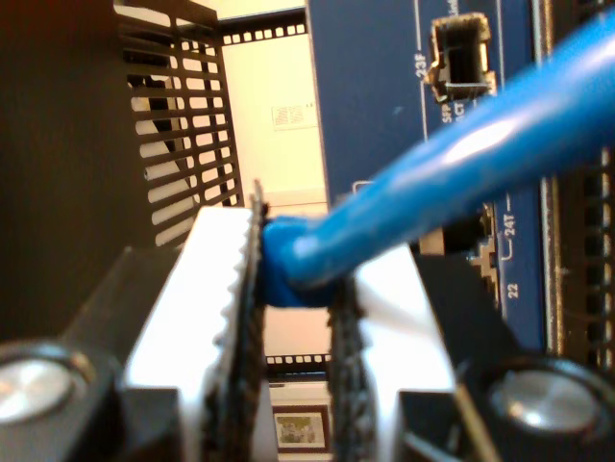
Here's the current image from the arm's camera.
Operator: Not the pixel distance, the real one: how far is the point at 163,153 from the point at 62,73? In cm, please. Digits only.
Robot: 10.4
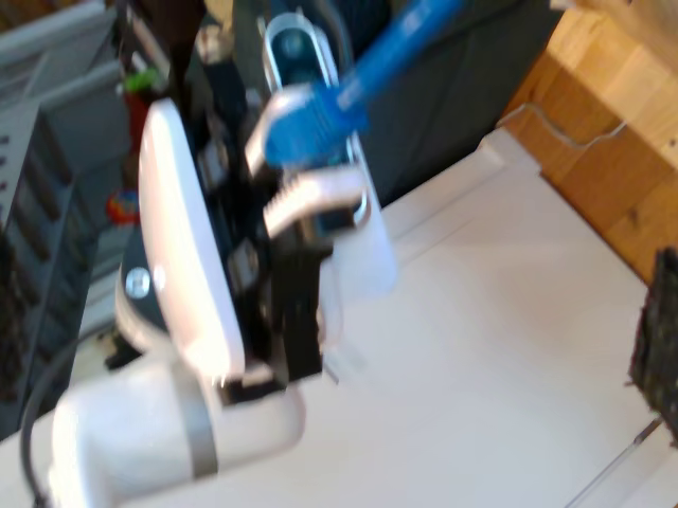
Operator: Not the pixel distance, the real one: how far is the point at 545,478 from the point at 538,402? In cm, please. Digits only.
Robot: 17.1
